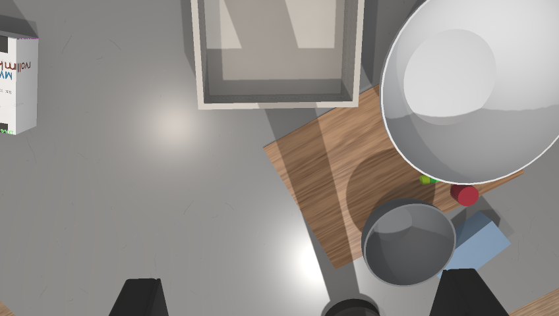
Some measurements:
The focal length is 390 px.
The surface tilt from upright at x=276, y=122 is 90°.
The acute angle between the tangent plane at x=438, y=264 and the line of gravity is 5°.
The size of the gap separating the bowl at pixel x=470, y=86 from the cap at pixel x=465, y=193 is 4.8 cm.
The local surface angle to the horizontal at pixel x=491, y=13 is 45°.
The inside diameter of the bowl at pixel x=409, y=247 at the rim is 11.2 cm.
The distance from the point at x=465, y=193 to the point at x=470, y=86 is 13.9 cm.
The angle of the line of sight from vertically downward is 18°.
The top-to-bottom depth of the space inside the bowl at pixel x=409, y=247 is 6.1 cm.
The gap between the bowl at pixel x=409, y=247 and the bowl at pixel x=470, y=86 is 3.7 cm.
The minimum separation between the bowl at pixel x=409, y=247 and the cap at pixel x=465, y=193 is 3.7 cm.
